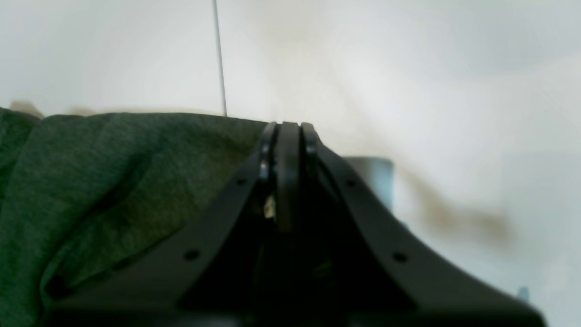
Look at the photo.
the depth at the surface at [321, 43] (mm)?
113 mm
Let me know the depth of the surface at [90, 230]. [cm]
13.0 cm
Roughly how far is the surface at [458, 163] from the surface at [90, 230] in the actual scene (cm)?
17.6 cm
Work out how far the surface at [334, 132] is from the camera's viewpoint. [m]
0.115 m
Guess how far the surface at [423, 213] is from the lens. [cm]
11.1 cm
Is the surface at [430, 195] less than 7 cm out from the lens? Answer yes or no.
No
